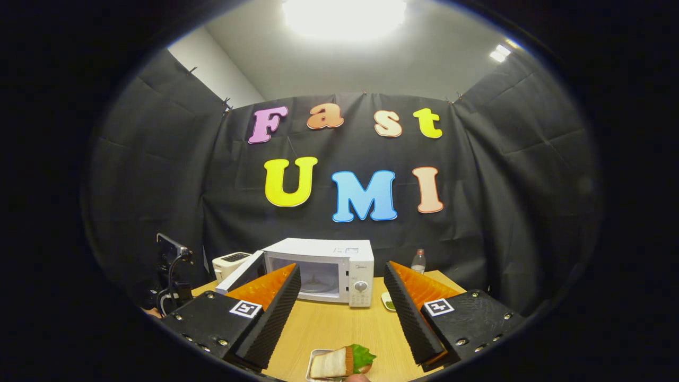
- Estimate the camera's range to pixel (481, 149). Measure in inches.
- Pixel (481, 149) sits about 30.2 in away.
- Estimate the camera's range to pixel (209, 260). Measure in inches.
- Pixel (209, 260) sits about 33.7 in away.
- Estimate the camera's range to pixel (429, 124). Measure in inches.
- Pixel (429, 124) sits about 38.3 in away.
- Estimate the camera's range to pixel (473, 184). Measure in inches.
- Pixel (473, 184) sits about 32.7 in away.
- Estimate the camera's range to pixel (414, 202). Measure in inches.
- Pixel (414, 202) sits about 35.1 in away.
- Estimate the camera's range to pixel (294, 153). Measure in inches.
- Pixel (294, 153) sits about 38.0 in away.
